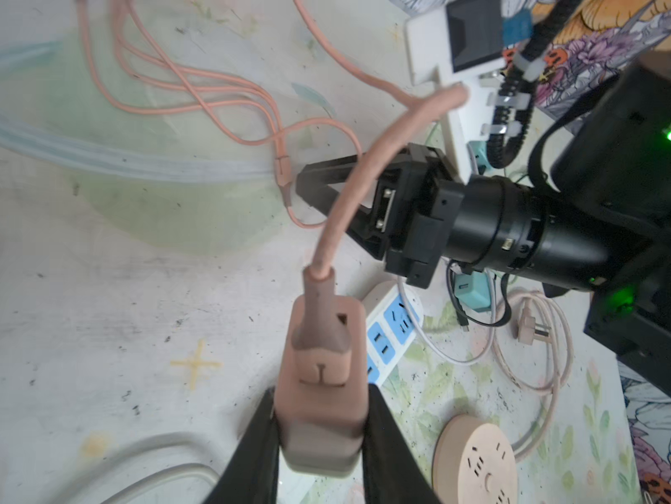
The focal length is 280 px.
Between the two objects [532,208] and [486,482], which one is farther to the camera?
[486,482]

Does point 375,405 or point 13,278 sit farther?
point 13,278

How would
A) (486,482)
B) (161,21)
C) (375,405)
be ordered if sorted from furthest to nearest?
1. (486,482)
2. (161,21)
3. (375,405)

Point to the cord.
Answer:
(343, 196)

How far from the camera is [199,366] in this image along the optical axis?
0.196 meters

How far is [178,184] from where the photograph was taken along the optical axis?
0.205 meters

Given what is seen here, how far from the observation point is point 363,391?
78 mm

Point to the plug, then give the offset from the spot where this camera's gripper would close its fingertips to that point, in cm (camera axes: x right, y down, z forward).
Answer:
[323,383], offset (0.2, -1.5, -1.8)

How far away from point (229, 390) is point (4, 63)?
243 millimetres

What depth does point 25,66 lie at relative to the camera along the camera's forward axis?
0.166m

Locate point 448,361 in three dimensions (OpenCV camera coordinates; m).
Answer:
(0.128, 0.116, 0.335)

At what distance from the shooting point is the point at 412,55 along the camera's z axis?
15.1cm

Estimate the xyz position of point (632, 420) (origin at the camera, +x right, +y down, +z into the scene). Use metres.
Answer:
(0.618, 0.328, 0.638)

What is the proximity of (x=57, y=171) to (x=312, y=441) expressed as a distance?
21.5 cm

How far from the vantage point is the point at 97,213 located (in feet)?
0.577

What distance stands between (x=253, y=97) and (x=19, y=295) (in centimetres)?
21.1

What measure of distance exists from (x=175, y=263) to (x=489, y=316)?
0.380m

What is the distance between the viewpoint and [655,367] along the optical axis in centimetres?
16.2

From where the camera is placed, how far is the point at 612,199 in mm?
146
